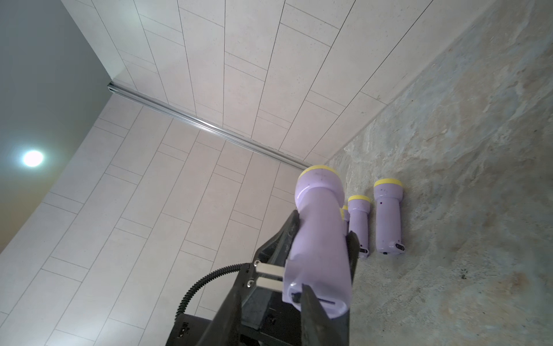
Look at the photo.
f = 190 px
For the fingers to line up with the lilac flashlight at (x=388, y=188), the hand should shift 215 mm right.
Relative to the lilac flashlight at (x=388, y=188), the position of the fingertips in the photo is lower.
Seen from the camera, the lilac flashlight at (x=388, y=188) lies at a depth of 347 mm.
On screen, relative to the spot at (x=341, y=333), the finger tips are higher.
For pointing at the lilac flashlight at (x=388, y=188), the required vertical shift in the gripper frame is down.
